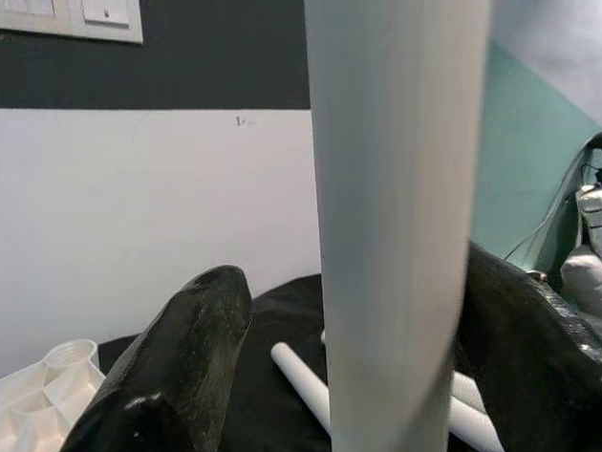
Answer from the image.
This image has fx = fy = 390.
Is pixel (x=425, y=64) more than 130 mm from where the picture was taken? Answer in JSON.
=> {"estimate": false}
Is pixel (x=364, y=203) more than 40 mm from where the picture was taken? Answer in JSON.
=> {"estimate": true}
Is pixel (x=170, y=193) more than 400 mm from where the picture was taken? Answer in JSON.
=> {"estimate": true}
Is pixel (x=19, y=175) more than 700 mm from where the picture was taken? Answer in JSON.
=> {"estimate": false}
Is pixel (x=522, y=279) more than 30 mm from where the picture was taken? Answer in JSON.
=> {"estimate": true}
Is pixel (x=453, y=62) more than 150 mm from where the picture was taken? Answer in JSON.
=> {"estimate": false}
